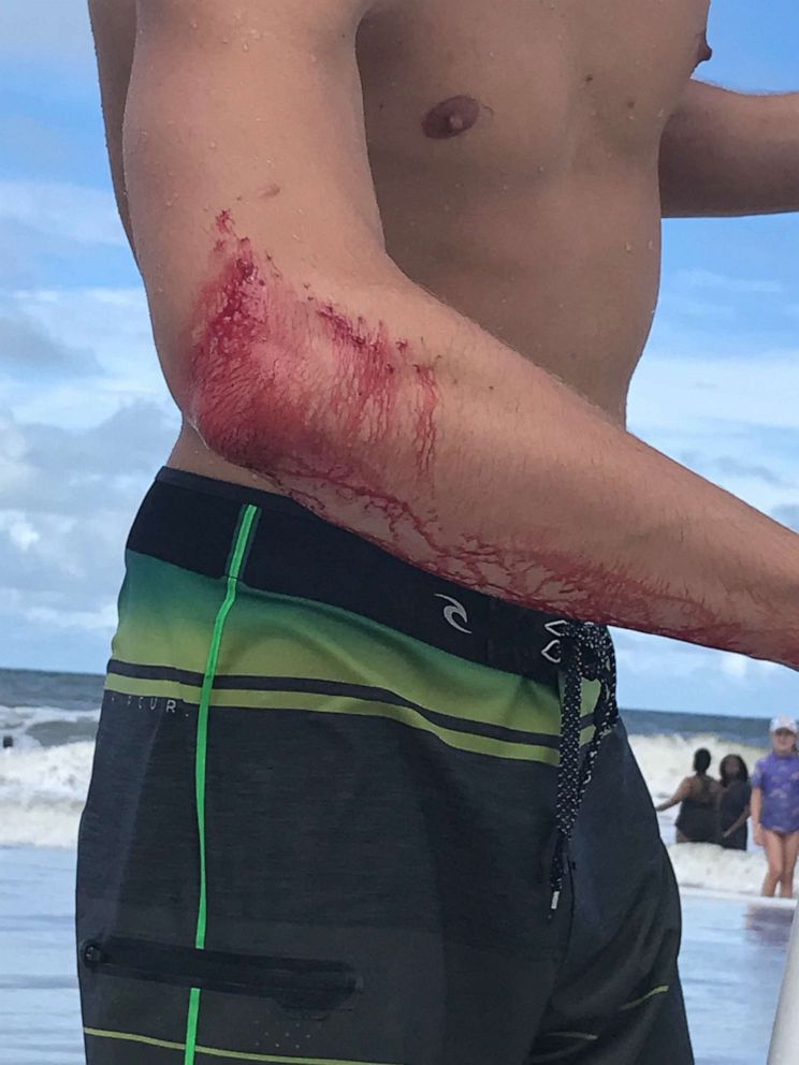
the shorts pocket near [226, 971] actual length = 0.5 ft
